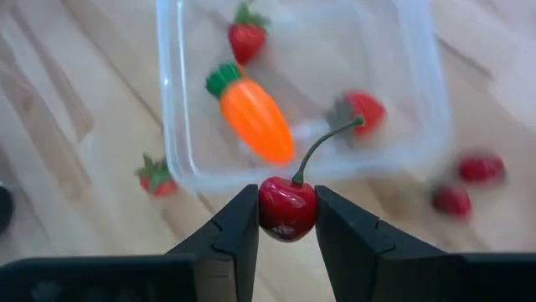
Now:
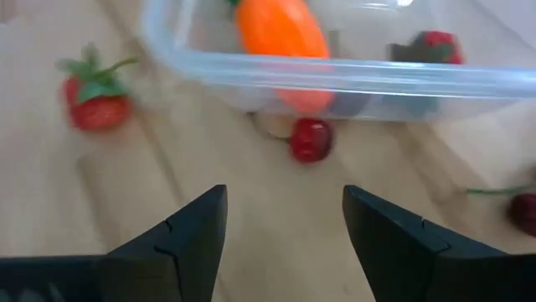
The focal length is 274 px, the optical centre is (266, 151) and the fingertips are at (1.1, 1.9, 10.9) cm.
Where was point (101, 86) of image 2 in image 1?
[159, 175]
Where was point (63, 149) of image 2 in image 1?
[151, 208]
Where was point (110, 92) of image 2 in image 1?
[165, 176]
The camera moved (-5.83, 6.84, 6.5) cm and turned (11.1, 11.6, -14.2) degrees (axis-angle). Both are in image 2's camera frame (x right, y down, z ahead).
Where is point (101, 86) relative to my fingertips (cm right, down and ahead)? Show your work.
Match in image 1: (159, 175)
Lens distortion: small
Without the rotation = (159, 175) rotated by (-11.1, -11.6, 14.2) degrees = (74, 197)
Shift in y = 197 - 86 = 111 px
Pixels from centre = 197 - 151 = 46 px
Depth = (focal length * move down - pixels from centre * move ahead) / shift = (274 * 6.84 - 46 * 6.5) / 111 = (1874.16 - 299) / 111 = 1575.16 / 111 = 14.2 cm
Right of the camera = (x - centre x) * depth / focal length = (101 - 266) * 14.2 / 274 = -8.6 cm
Down from the camera = (y - centre y) * depth / focal length = (86 - 151) * 14.2 / 274 = -3.4 cm
Offset = (right, down, depth) - fingertips = (-8.6, -3.4, 14.2) - (1.1, 1.9, 10.9) = (-9.7, -5.3, 3.3) cm
Between the fingers? no
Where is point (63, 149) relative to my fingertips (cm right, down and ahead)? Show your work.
Match in image 1: (151, 208)
Lens distortion: small
Without the rotation = (151, 208) rotated by (-11.1, -11.6, 14.2) degrees = (50, 233)
Shift in y = 233 - 149 = 84 px
Pixels from centre = 233 - 151 = 82 px
Depth = (focal length * move down - pixels from centre * move ahead) / shift = (274 * 6.84 - 82 * 6.5) / 84 = (1874.16 - 533) / 84 = 1341.16 / 84 = 16.0 cm
Right of the camera = (x - centre x) * depth / focal length = (63 - 266) * 16.0 / 274 = -11.9 cm
Down from the camera = (y - centre y) * depth / focal length = (149 - 151) * 16.0 / 274 = -0.1 cm
Offset = (right, down, depth) - fingertips = (-11.9, -0.1, 16.0) - (1.1, 1.9, 10.9) = (-13.0, -2.0, 5.1) cm
Between the fingers? no
